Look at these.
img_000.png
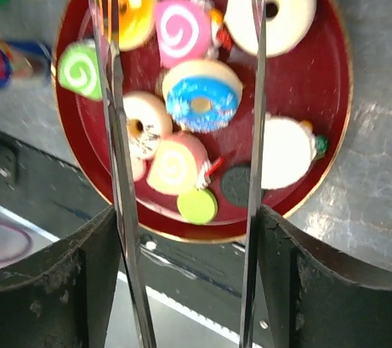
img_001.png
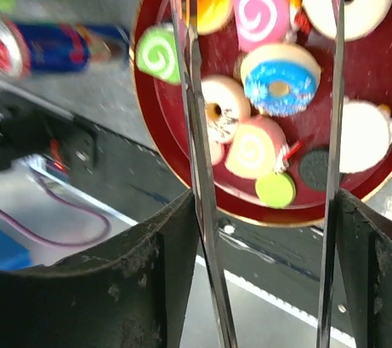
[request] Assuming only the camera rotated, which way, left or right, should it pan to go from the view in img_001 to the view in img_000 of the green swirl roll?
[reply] Right
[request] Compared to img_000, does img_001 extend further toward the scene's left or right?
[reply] Left
